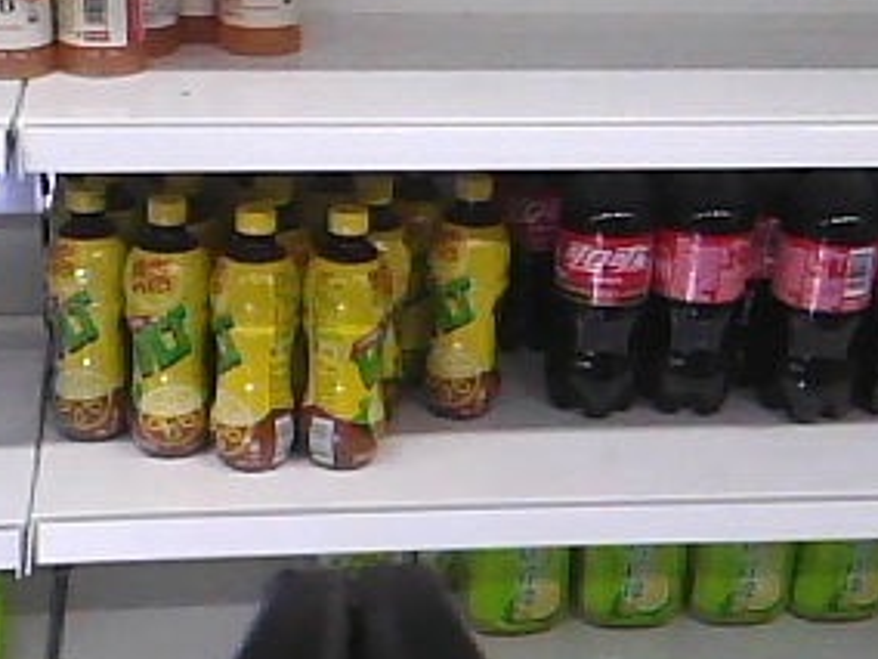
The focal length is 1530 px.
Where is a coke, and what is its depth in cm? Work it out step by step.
Location: (604, 261)
Edges: (554, 290), (643, 297)
Apparent span = √((643 − 554)² + (297 − 290)²) = 89 px
True span ≈ 7.1 cm
Depth = focal length × true span ÷ apparent span = 1530 × 7.1 ÷ 89 = 122.1 cm
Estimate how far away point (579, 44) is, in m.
1.231
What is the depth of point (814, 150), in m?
1.048
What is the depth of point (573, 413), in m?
1.277
